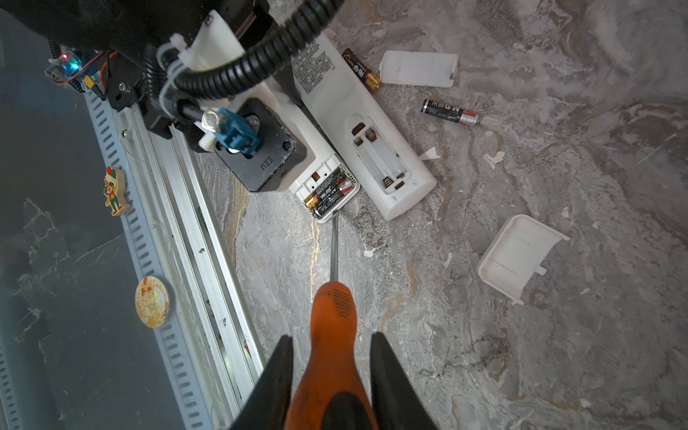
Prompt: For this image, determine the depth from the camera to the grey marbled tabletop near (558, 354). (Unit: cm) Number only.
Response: 18

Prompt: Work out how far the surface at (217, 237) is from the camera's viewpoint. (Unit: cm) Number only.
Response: 27

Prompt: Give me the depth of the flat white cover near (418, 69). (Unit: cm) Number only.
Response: 20

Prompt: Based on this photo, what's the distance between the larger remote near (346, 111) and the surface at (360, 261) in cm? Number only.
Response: 12

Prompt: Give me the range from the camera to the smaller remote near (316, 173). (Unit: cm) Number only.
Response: 22

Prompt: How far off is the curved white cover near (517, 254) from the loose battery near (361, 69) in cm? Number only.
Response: 19

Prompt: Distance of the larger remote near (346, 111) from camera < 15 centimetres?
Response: no

